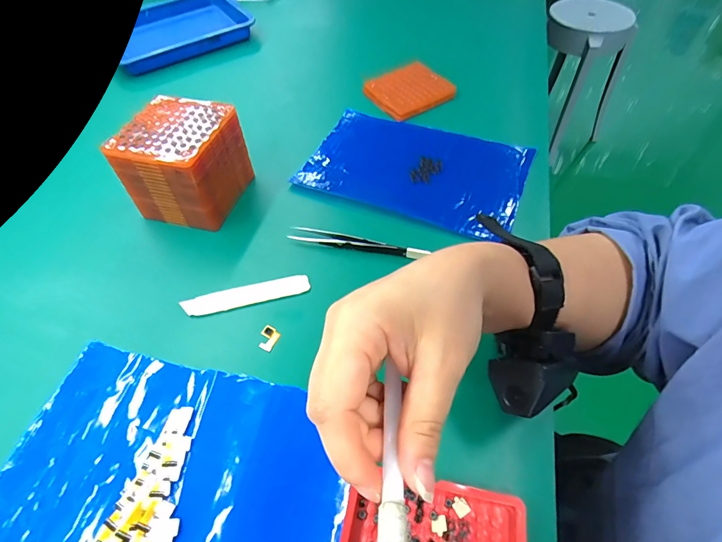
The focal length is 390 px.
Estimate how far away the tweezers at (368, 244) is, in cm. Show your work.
Edge pixels: (291, 229), (431, 253)
True size across the view ≈ 12.6 cm
Size in pixels = sqrt((431 - 291)^2 + (253 - 229)^2) = 142 px
Depth = focal length * true size / size in pixels = 390 * 12.6 / 142 = 34.6 cm
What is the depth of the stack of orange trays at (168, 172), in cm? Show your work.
Edge pixels: (101, 152), (248, 152)
True size across the view ≈ 13.9 cm
Size in pixels = 248 - 101 = 147 px
Depth = focal length * true size / size in pixels = 390 * 13.9 / 147 = 36.9 cm
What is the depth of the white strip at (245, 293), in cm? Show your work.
Edge pixels: (183, 310), (309, 282)
True size across the view ≈ 10.7 cm
Size in pixels = sqrt((309 - 183)^2 + (310 - 282)^2) = 129 px
Depth = focal length * true size / size in pixels = 390 * 10.7 / 129 = 32.3 cm
